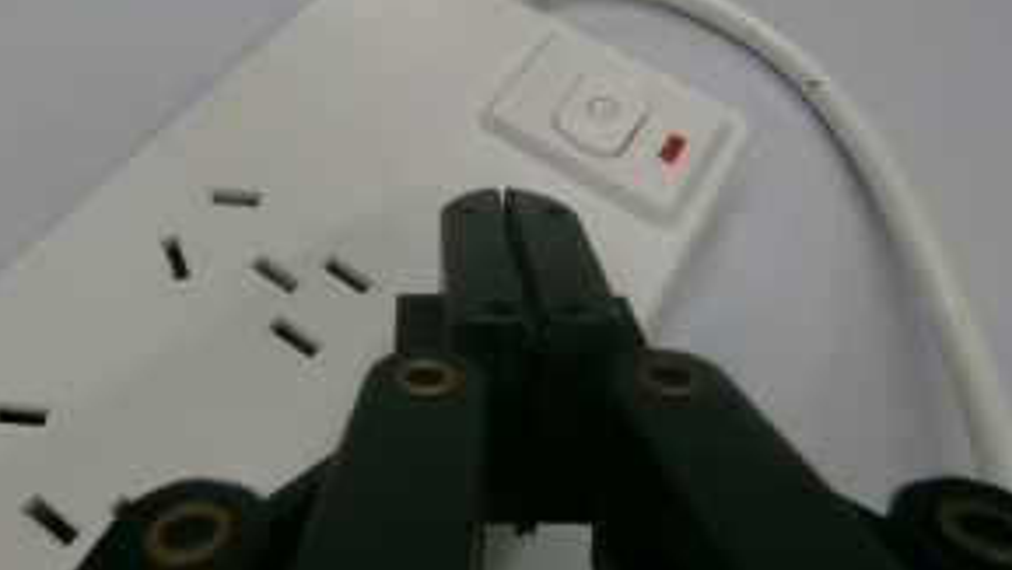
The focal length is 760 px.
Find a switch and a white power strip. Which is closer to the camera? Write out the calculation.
Switch: at (607, 106), depth ≈ 13.6 cm
White power strip: at (159, 354), depth ≈ 10.9 cm
Comparison: 10.9 < 13.6
Closer: white power strip
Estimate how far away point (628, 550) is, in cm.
7.1
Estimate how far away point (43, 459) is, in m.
0.100
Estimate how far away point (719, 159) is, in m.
0.134
